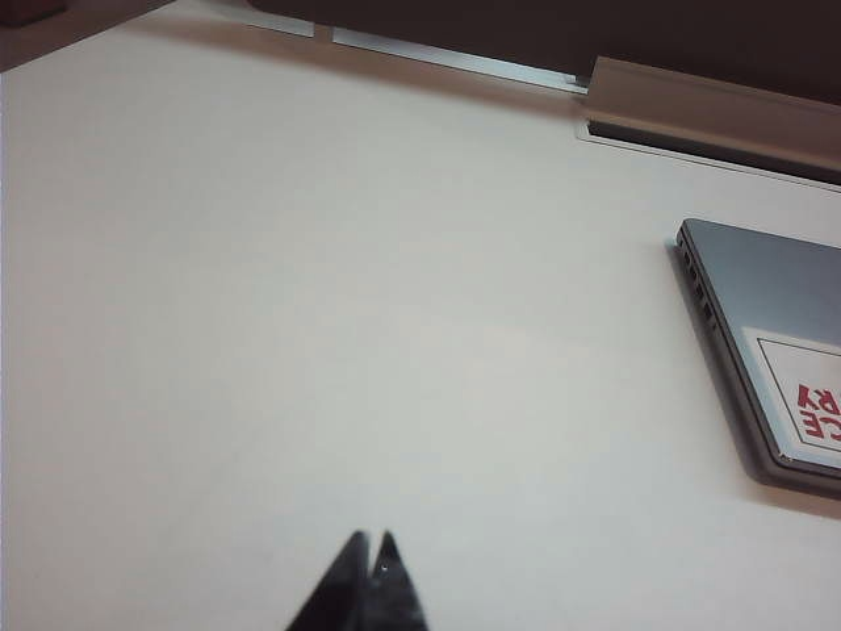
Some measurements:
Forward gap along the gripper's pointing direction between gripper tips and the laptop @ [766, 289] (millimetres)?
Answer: About 276 mm.
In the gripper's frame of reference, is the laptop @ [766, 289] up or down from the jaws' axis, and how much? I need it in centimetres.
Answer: The gripper should go 8.9 cm down.
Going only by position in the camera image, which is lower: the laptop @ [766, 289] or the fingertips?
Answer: The fingertips are lower in the camera image.
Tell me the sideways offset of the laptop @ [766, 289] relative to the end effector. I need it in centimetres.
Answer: Should be 21.7 cm right.
